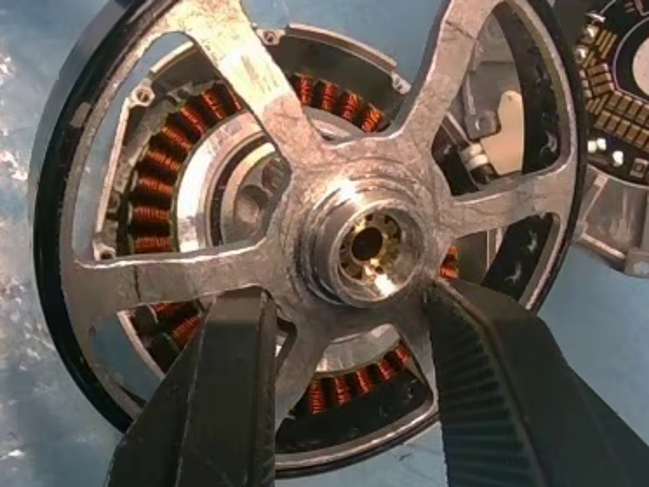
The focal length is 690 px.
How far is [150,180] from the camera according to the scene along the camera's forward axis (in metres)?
0.13

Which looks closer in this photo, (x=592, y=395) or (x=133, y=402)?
(x=592, y=395)

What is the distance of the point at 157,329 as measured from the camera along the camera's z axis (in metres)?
0.11

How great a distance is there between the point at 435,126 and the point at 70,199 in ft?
0.17

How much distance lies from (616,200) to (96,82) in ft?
0.39

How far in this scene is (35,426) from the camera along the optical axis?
15.2 cm

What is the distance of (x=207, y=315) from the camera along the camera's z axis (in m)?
0.08

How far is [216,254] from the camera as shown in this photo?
3.72 inches

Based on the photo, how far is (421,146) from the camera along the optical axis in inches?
3.90

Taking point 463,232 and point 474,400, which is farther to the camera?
point 463,232

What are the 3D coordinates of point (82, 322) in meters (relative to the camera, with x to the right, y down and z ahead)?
(-0.032, 0.011, 0.090)

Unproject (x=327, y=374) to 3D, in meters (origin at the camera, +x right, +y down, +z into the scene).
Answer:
(0.000, 0.022, 0.117)

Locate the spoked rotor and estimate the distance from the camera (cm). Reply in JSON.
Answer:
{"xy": [308, 185], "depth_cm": 9.3}

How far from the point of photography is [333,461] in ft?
0.38

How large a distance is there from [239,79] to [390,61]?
0.07 metres

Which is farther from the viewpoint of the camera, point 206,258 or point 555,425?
point 206,258

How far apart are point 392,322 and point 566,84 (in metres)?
0.05

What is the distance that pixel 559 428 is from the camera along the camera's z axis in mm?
68
